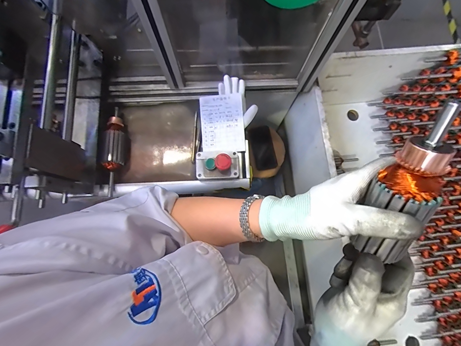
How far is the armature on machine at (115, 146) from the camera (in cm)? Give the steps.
Opposite edges: (118, 107), (107, 195)
Real size ~ 22.1 cm
Size in pixels = sqrt((118 - 107)**2 + (195 - 107)**2) = 89 px
Focal length ~ 230 px
Distance = focal length * real size / size in pixels = 230 * 22.1 / 89 = 57.1 cm
